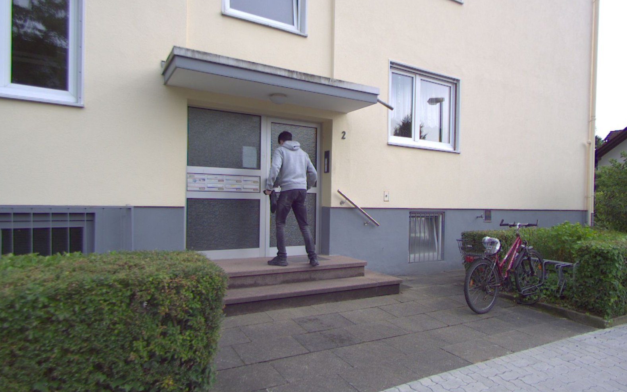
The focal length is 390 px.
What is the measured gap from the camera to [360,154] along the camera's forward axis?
6392 millimetres

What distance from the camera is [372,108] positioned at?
6492mm

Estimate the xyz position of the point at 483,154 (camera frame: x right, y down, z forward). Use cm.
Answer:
(351, -82, 798)

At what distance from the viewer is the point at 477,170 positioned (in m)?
7.91

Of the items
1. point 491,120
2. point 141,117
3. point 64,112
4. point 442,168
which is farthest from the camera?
point 491,120

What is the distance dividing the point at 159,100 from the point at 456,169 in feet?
17.7

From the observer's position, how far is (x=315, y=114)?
19.6 feet

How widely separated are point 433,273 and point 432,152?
214cm

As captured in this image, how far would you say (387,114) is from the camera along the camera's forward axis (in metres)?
7.06

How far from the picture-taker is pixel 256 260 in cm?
536

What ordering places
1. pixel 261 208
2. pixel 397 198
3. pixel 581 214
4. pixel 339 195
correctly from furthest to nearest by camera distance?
pixel 581 214, pixel 397 198, pixel 339 195, pixel 261 208

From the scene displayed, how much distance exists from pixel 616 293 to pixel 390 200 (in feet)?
10.8

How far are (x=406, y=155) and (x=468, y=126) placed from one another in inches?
68.8

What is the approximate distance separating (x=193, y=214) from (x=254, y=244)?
3.29 ft

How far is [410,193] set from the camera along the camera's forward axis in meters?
6.97

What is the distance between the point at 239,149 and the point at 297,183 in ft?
3.95

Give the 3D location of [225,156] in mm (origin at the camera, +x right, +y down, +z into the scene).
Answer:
(-1229, -533, 5512)

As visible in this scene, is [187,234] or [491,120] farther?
[491,120]

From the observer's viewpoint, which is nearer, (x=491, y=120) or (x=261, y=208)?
(x=261, y=208)

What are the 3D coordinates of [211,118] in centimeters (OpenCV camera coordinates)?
(-156, -114, 605)

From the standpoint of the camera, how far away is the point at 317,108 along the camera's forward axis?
602 centimetres

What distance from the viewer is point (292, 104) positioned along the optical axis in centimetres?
580

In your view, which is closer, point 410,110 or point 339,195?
point 339,195
